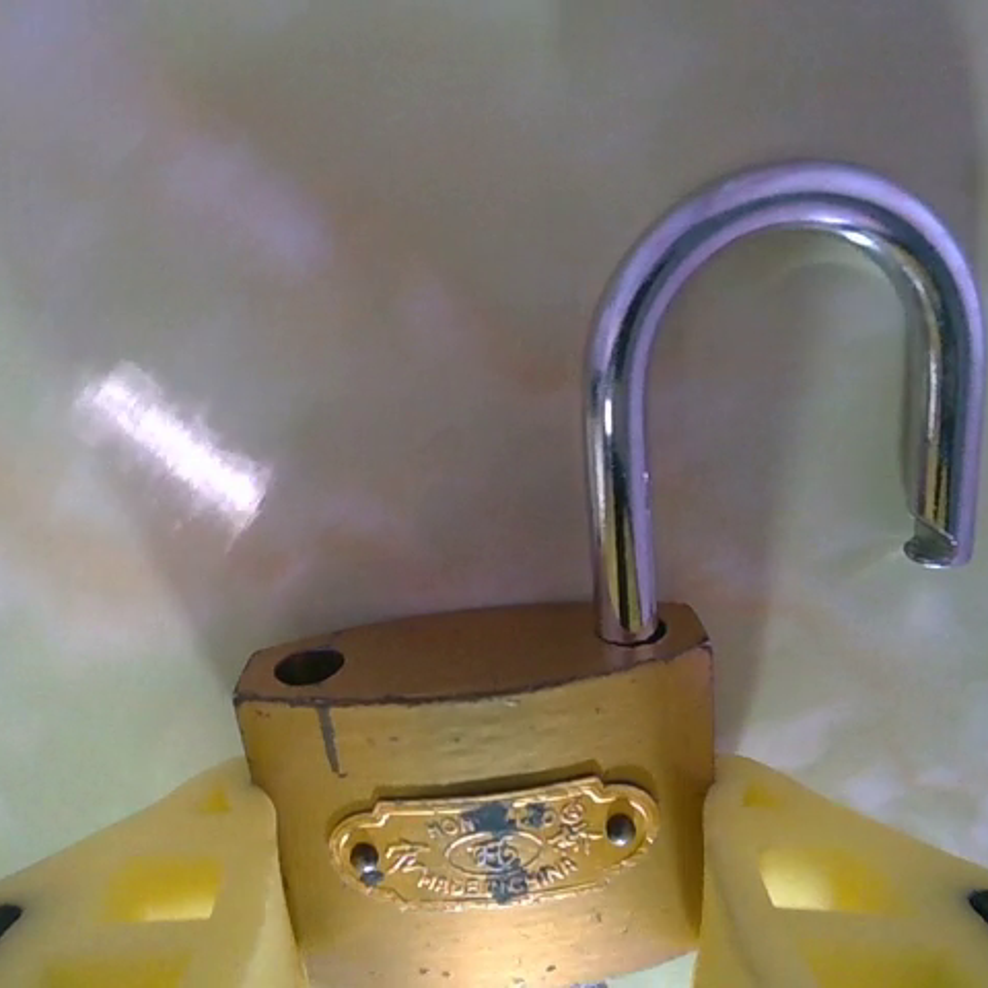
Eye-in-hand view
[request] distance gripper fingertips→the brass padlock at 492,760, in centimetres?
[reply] 2 centimetres
